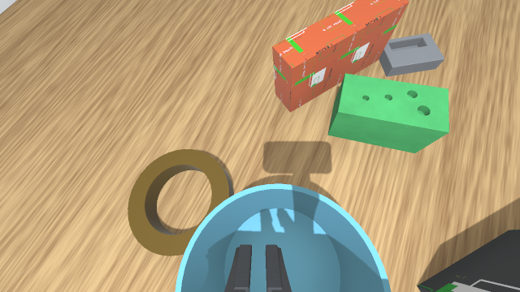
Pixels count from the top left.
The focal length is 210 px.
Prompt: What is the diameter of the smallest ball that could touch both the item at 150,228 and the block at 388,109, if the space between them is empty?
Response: 0.133 meters

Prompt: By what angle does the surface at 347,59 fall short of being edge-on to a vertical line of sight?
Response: 0 deg

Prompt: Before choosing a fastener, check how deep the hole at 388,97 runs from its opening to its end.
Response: 0.006 meters

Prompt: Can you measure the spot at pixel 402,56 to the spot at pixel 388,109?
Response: 0.121 meters

